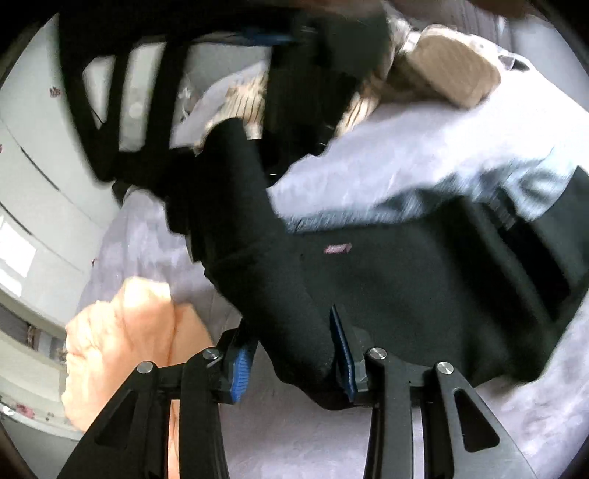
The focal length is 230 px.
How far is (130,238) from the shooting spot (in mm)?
462

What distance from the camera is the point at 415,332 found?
13.7 centimetres

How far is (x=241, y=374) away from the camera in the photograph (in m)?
0.076

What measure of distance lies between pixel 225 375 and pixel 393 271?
0.479ft

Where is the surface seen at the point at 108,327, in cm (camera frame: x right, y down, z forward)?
(-34.5, 13.9, 29.6)

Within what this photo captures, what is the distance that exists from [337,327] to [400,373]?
3.9cm

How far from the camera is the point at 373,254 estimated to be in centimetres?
18.4

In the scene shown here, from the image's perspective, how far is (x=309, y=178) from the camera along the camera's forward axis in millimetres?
302

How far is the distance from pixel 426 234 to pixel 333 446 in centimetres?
20.3

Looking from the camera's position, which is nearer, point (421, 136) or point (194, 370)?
point (194, 370)

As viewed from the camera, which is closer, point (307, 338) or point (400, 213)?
point (307, 338)

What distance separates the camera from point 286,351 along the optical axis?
7.6 centimetres

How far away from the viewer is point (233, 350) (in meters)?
0.081

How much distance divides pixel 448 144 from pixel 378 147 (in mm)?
106

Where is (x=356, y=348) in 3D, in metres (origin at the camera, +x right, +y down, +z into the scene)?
(0.023, 0.037, 0.080)

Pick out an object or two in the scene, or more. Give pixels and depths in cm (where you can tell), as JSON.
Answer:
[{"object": "small pink label", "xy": [337, 248]}, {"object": "pale lilac embossed bedspread", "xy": [387, 165], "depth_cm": 26.3}, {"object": "black textured-fabric pants", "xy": [405, 294], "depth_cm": 15.5}]

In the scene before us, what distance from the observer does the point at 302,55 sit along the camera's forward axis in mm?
55

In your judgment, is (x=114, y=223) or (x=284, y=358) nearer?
(x=284, y=358)
